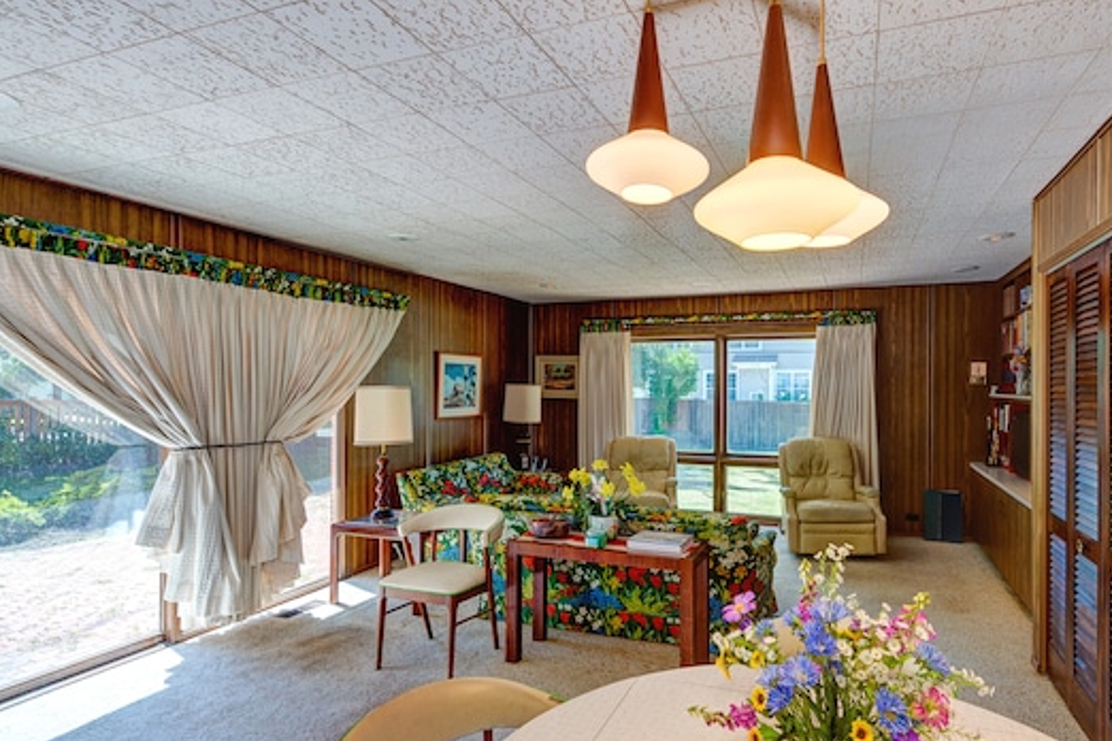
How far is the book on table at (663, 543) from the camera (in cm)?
338.1
